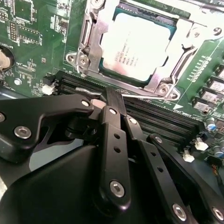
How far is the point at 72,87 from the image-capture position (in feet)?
0.569

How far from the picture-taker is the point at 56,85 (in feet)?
0.543

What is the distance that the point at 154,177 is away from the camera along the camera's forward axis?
81 millimetres

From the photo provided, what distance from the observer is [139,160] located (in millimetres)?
96

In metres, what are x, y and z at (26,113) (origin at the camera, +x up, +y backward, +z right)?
(-0.001, -0.081, -0.039)

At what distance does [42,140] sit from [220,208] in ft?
0.299

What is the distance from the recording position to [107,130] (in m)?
0.096

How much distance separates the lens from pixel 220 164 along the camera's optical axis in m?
0.202

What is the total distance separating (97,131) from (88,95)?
7.1 centimetres

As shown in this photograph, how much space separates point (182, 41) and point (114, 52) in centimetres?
4.8

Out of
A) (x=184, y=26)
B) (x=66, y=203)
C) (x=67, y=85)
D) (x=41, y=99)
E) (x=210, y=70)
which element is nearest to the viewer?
(x=66, y=203)

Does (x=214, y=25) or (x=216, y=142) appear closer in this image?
(x=214, y=25)

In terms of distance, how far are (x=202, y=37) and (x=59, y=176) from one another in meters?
0.126

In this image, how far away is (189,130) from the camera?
17.9 centimetres

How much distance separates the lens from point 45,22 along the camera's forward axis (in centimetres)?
14.3

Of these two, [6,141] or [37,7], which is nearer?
[6,141]

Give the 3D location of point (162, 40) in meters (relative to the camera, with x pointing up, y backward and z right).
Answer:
(0.050, -0.131, 0.035)

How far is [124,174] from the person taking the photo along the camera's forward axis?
7.3 cm

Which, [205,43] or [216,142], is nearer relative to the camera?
[205,43]

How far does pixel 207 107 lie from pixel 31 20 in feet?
0.542

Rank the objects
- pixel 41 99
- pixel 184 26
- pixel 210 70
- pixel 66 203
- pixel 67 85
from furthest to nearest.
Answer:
pixel 67 85 > pixel 210 70 > pixel 184 26 > pixel 41 99 > pixel 66 203

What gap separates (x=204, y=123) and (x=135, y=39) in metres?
0.101

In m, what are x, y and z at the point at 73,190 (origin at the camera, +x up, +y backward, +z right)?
(-0.028, -0.065, -0.014)
